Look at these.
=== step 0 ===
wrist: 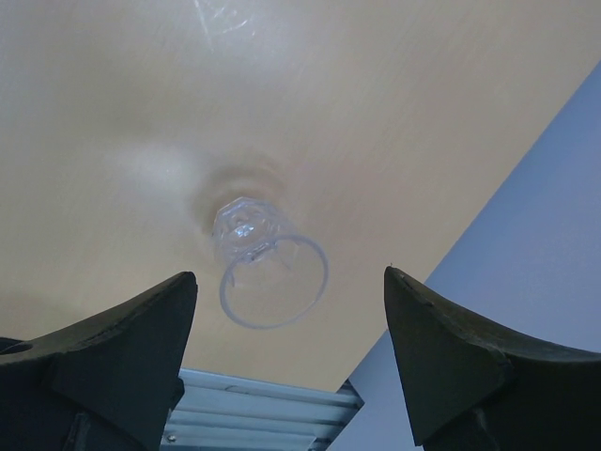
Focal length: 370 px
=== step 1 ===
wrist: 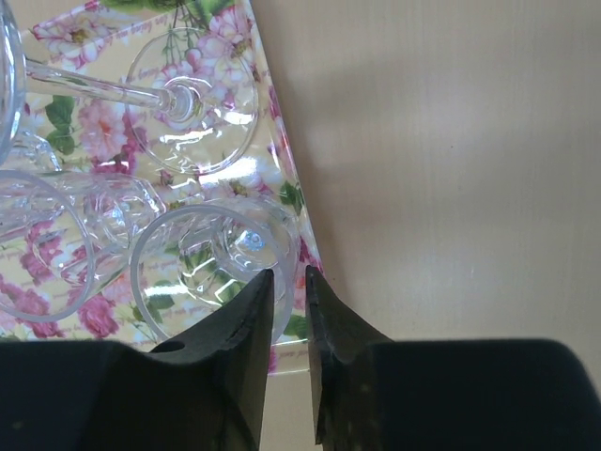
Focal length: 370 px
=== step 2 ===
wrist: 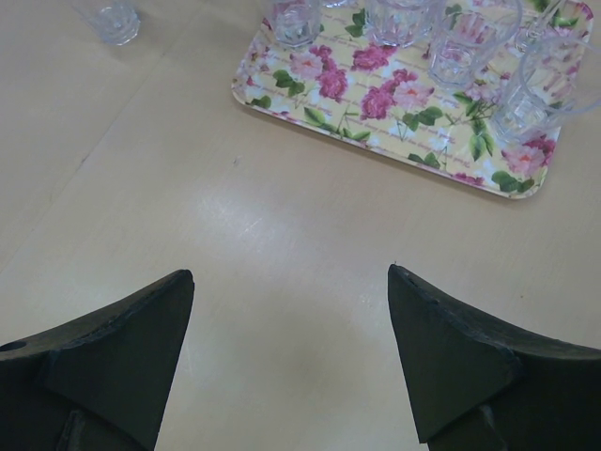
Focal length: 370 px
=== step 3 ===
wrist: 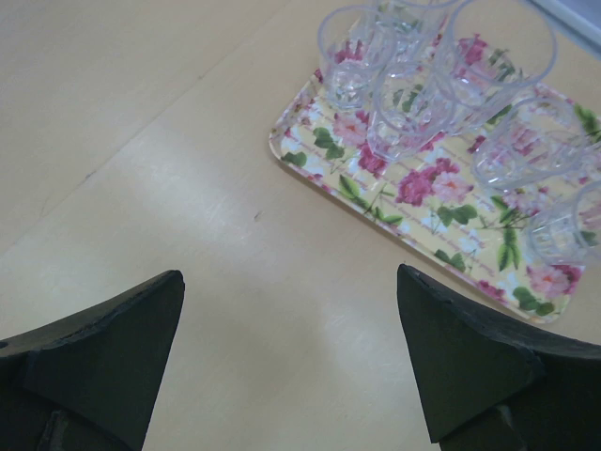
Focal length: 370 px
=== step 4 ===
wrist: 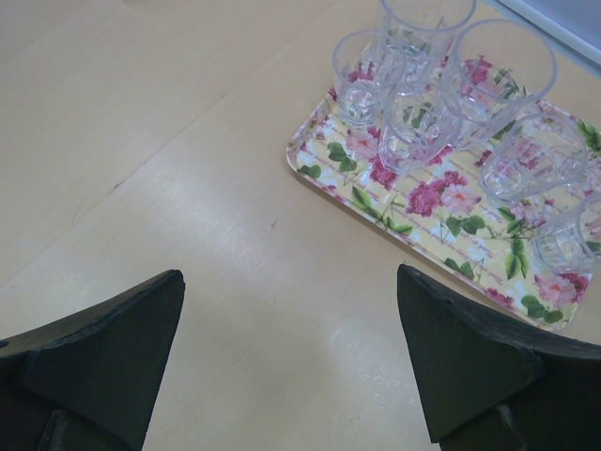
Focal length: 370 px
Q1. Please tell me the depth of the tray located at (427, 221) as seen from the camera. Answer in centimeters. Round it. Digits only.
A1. 35

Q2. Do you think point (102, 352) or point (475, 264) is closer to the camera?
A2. point (102, 352)

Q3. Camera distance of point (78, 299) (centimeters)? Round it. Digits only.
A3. 33

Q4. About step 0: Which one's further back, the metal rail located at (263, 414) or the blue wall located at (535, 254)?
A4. metal rail

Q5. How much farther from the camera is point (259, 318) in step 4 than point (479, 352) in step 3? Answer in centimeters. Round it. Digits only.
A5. 24

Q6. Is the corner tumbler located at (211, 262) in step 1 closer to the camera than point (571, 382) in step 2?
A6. no

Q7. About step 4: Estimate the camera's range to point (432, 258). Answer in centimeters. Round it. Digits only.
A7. 33

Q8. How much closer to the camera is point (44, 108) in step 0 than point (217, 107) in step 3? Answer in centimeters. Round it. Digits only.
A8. 17

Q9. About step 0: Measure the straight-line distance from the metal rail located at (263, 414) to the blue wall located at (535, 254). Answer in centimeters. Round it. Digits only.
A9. 31

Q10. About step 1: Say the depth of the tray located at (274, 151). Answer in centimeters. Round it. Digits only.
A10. 19

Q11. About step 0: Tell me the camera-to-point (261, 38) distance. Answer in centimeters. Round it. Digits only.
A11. 21

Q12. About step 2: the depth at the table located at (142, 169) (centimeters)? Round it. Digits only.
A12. 36

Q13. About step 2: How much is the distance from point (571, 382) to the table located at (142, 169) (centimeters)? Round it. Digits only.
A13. 38

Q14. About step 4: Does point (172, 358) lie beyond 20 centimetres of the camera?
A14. yes

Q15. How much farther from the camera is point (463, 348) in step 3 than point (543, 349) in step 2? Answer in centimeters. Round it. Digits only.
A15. 2

